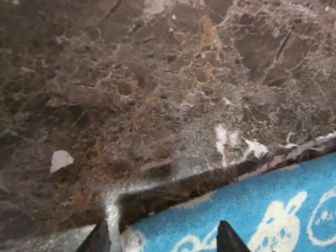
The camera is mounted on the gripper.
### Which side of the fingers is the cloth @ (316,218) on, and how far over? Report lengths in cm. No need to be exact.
Approximately 12cm to the right.

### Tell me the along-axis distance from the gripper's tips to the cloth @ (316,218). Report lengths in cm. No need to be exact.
Close to 4cm.

